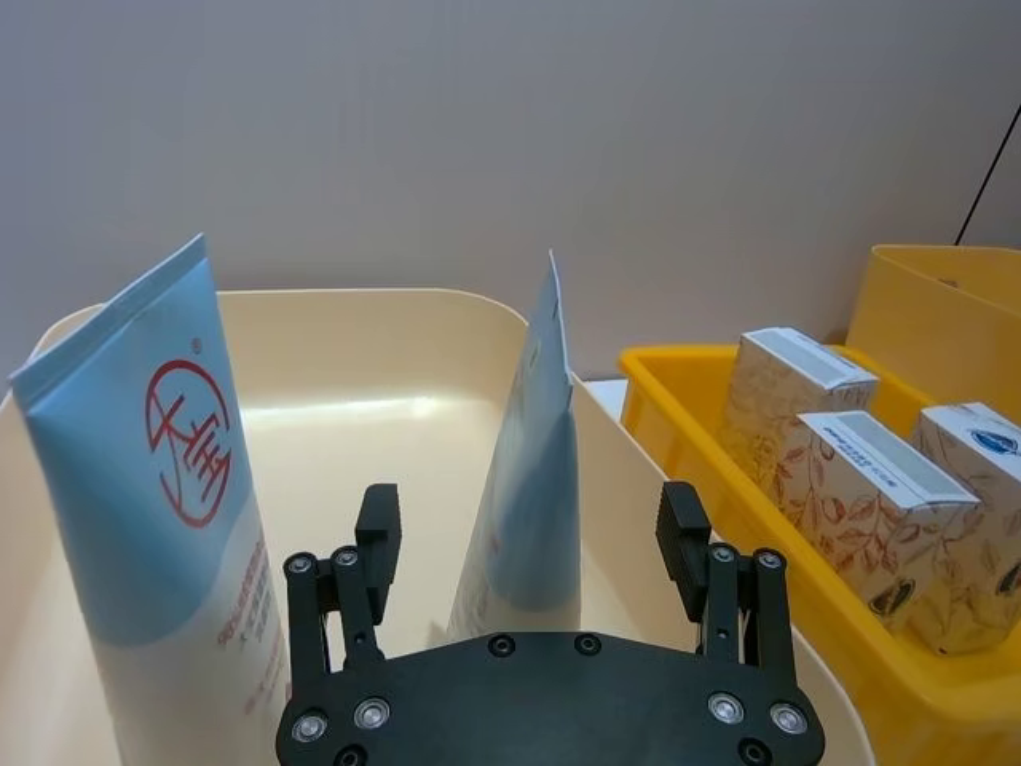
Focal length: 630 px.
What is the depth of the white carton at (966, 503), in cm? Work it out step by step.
Actual span ≈ 11.2 cm
Edge pixels: (966, 404), (966, 650)
Apparent span = 650 - 404 = 246 px
Depth = focal length × actual span / apparent span = 630 × 11.2 / 246 = 28.7 cm
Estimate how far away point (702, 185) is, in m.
0.43
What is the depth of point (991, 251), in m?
0.55
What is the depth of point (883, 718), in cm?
20.2
